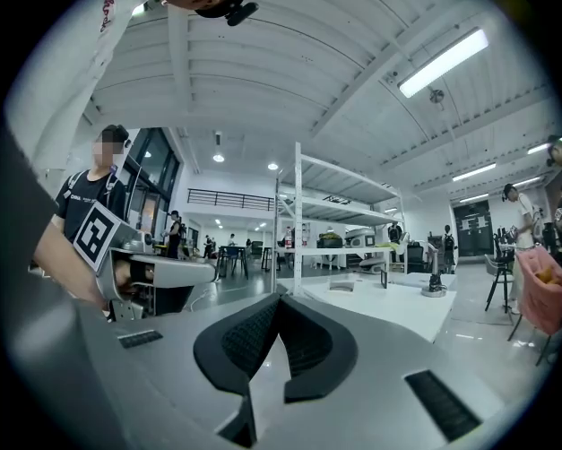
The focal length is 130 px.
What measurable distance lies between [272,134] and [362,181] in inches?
56.65

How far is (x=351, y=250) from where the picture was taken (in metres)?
1.16

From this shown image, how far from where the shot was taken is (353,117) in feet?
5.08

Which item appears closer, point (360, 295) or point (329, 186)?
point (360, 295)

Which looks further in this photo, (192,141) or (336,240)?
(192,141)

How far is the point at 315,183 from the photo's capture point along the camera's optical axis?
166.3 centimetres

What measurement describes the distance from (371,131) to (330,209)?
5.706ft

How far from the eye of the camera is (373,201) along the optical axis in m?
2.12

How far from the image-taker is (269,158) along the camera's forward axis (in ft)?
18.34

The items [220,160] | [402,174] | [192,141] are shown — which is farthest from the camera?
[220,160]

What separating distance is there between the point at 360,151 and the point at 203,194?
691.0 cm

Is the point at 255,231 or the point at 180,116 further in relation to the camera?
the point at 255,231

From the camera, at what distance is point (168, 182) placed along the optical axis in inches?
191.52

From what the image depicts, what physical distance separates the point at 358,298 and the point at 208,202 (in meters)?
7.22

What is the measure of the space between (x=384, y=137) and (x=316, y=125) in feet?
4.11

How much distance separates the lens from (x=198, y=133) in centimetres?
399.9

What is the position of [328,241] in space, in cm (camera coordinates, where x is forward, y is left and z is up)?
(150.5, -54.9, -19.2)

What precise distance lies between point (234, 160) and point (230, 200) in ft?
6.33

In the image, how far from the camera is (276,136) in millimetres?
1843

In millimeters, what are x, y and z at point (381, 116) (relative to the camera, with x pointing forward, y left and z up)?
(1402, -1486, 1609)

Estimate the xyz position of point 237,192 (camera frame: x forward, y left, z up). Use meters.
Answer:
(6.686, 2.263, 1.686)

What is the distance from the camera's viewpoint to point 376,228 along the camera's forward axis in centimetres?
217.0

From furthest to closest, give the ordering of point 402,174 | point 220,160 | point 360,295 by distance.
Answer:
point 220,160, point 402,174, point 360,295
